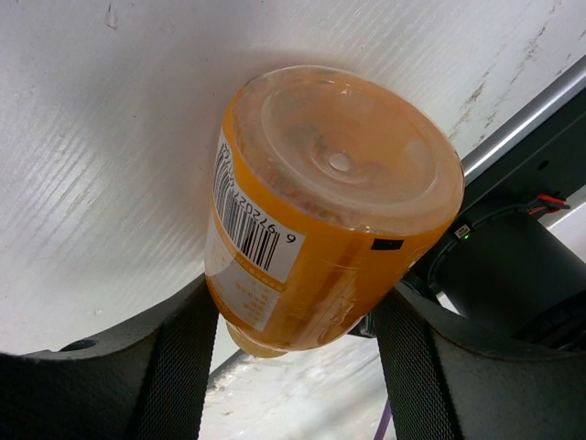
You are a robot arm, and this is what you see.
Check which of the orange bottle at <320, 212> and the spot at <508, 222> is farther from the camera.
spot at <508, 222>
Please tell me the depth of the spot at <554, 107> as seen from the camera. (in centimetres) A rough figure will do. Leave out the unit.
17
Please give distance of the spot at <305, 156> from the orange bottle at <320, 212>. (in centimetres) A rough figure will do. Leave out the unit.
2
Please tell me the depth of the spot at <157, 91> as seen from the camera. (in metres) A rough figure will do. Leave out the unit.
0.10
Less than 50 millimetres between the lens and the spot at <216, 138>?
no
